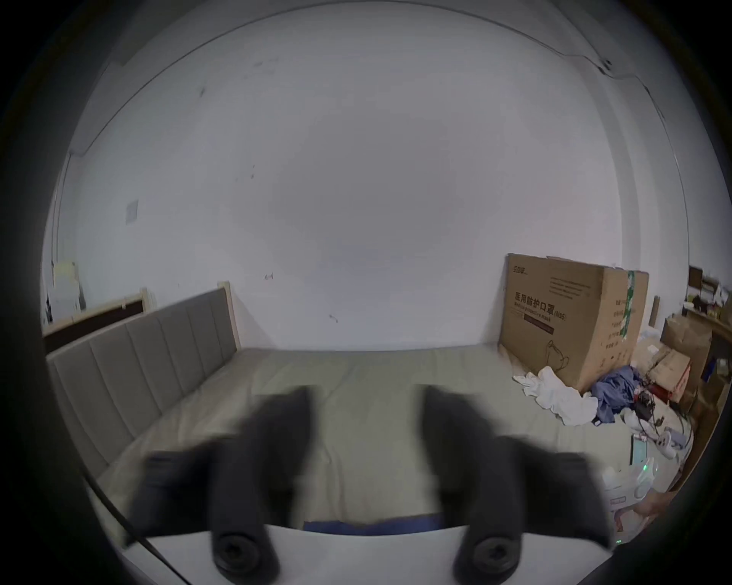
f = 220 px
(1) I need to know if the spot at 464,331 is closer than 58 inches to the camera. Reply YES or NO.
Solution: YES
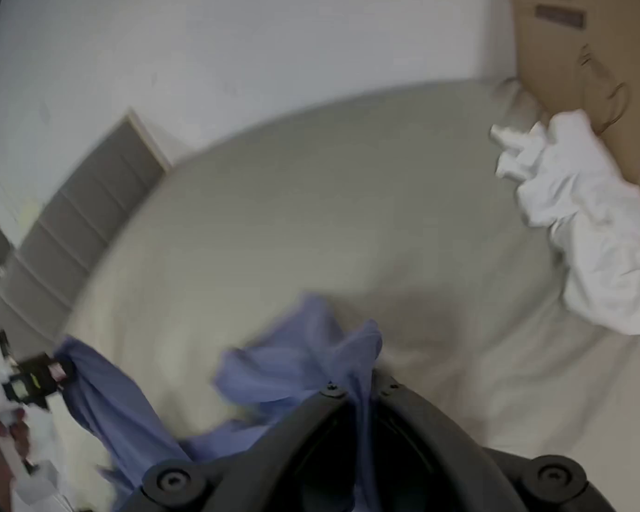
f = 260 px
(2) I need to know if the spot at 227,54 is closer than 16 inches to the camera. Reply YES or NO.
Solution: NO
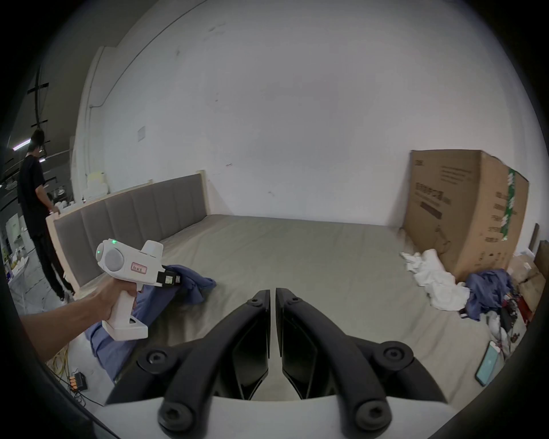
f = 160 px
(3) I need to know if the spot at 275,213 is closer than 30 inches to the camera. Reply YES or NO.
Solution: NO
